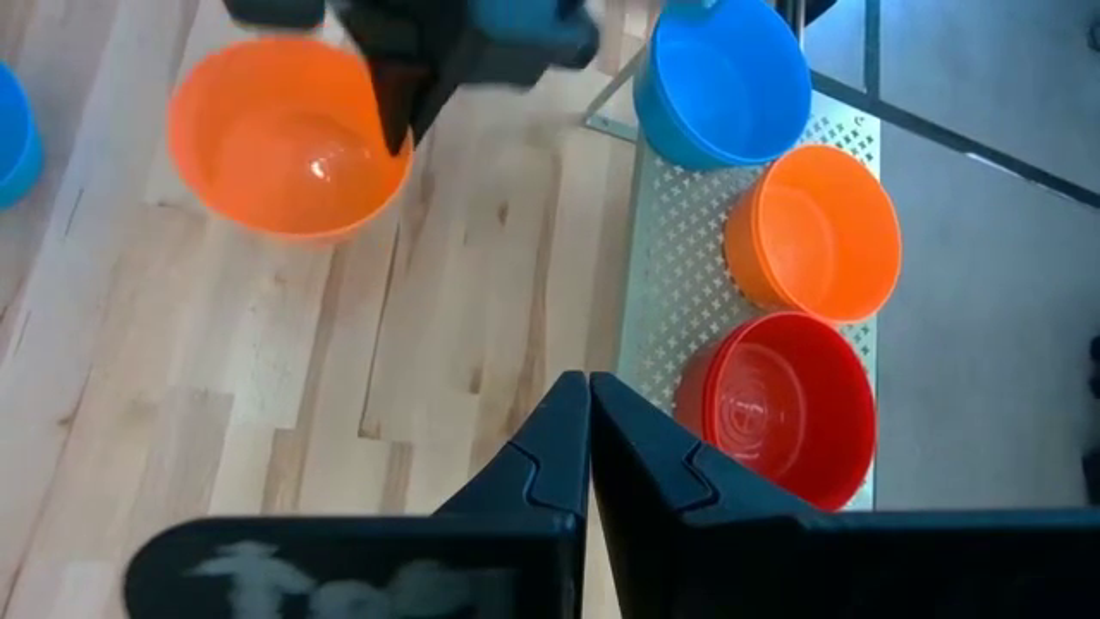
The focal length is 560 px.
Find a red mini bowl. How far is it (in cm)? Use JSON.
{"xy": [774, 394], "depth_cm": 37.5}
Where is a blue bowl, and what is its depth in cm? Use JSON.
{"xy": [724, 88], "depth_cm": 39.4}
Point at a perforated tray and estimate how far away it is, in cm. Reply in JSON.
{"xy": [684, 301], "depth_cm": 37.7}
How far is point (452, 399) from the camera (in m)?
0.448
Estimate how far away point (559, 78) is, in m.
0.526
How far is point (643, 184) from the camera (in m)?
0.378
